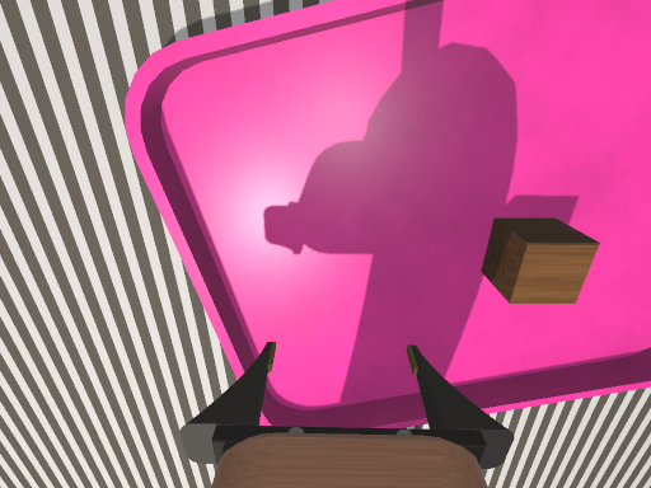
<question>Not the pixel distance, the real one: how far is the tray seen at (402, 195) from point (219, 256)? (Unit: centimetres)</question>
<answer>Approximately 12 cm.</answer>
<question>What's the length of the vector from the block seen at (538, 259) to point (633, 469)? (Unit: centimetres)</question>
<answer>Just about 31 cm.</answer>
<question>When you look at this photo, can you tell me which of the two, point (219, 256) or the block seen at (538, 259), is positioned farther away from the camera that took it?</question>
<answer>That's point (219, 256).</answer>
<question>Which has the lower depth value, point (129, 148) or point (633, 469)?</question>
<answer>That would be point (129, 148).</answer>
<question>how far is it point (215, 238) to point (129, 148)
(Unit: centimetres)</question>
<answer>My estimate is 7 cm.</answer>
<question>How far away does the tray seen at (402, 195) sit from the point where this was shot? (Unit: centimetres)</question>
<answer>19 cm, roughly.</answer>
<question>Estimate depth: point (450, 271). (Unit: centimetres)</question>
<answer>Estimated at 21 cm.</answer>
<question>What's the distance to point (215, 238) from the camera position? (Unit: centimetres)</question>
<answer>That's 20 cm.</answer>
